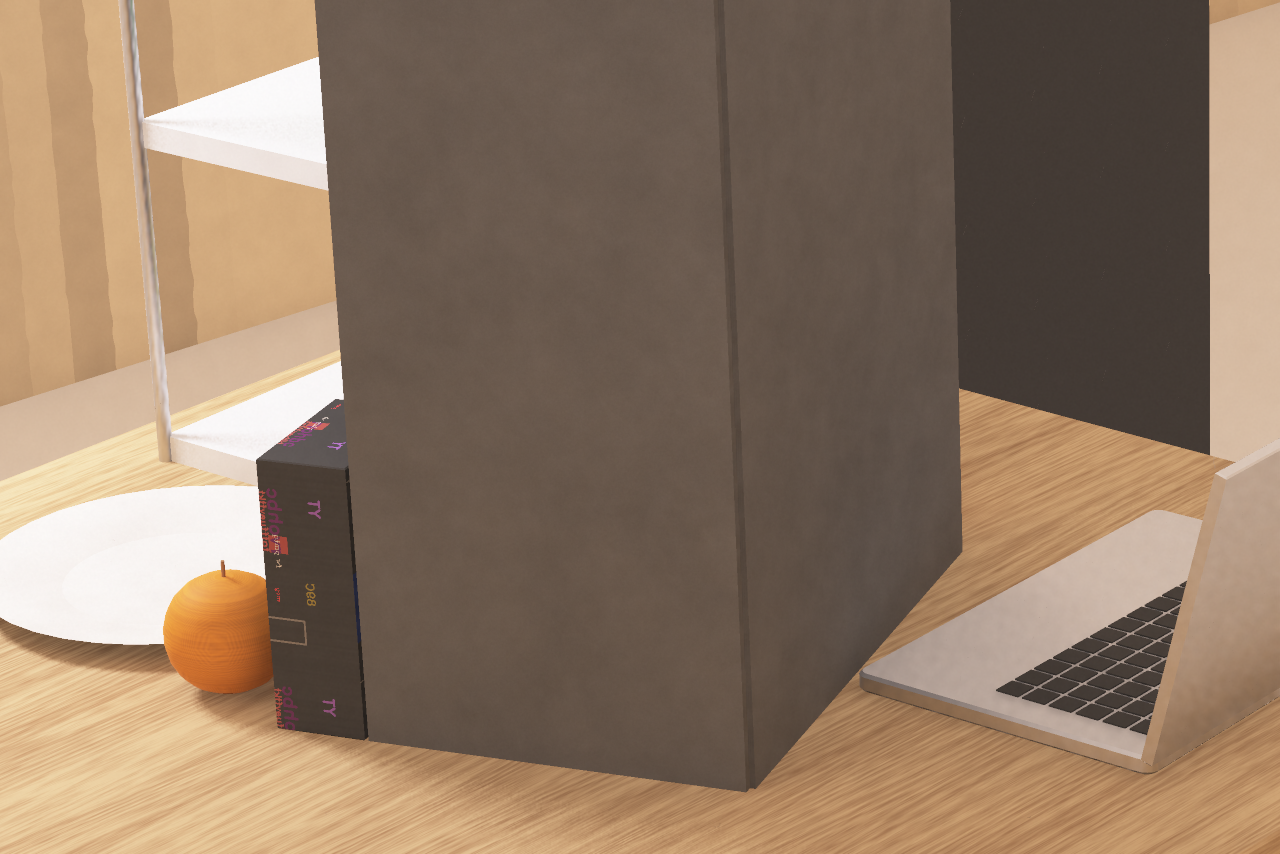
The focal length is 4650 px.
The range from the camera to the laptop at 1114,635 is 2.80 m.
The spot at pixel 305,403 sits 3.22 m from the camera.
From where the picture was taken, the spot at pixel 1023,477 is about 3.08 m away.
Looking through the camera, the spot at pixel 1176,727 is about 2.64 m away.
The picture puts the spot at pixel 1077,836 at a depth of 2.57 m.
The depth of the spot at pixel 74,279 is 5.73 m.
A string stretched from the spot at pixel 305,403 to the laptop at 1114,635 would measure 0.68 m.
The camera sees the spot at pixel 257,444 at a depth of 3.15 m.
